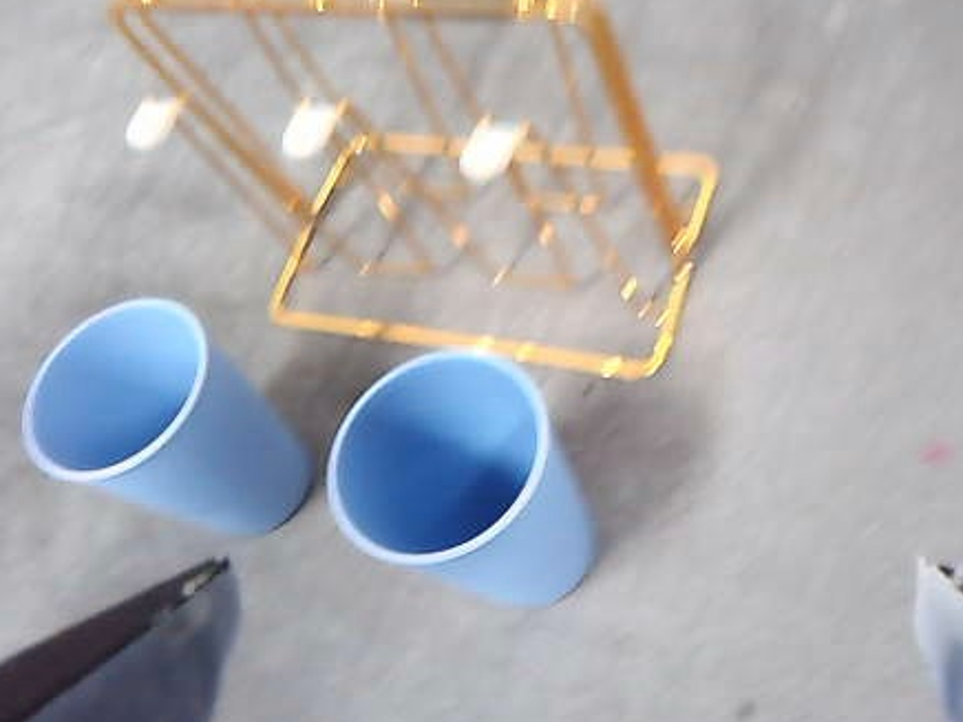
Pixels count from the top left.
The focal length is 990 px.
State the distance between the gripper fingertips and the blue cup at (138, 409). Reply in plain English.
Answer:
The straight-line distance between the gripper tips and the blue cup at (138, 409) is 15.2 inches.
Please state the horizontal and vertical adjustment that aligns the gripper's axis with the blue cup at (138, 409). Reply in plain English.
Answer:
Aligning the claw with the blue cup at (138, 409) in the end effector's frame takes 8.3 inches left and 3.9 inches down.
